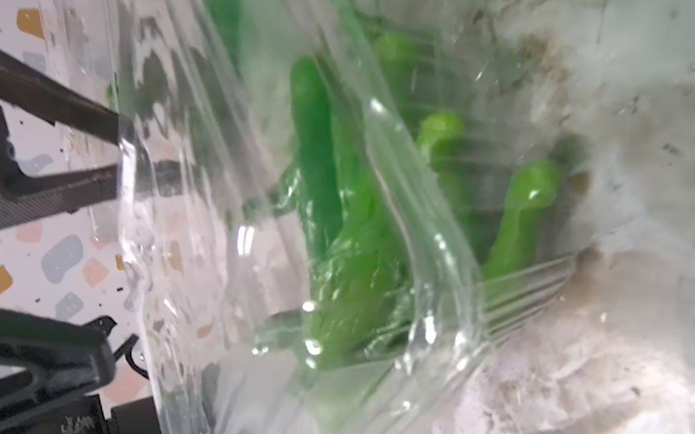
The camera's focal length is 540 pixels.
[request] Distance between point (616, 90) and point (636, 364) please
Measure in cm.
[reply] 6 cm
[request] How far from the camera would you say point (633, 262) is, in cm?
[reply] 11 cm
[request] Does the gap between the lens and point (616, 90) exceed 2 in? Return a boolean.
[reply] True
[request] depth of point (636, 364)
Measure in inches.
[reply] 4 in
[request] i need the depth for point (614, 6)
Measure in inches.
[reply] 4 in
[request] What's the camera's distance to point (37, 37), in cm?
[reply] 69 cm
